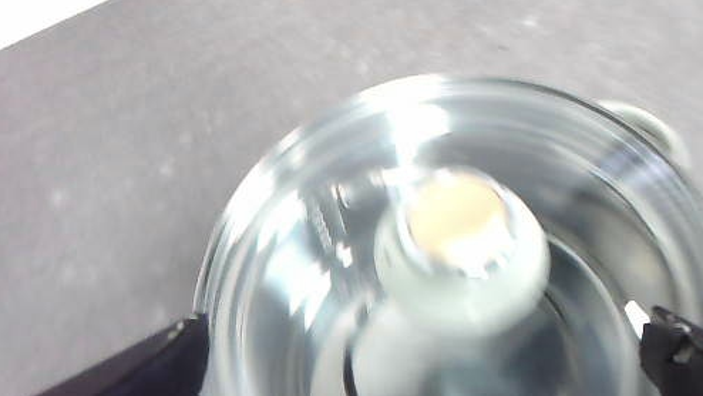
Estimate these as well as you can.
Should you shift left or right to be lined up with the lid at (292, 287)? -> I'm going with left.
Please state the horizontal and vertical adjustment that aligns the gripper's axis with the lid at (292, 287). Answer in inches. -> Move the gripper 2.8 inches to the left and 3.4 inches down.
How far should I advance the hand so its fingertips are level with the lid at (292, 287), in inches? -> Looks like 7.2 inches.
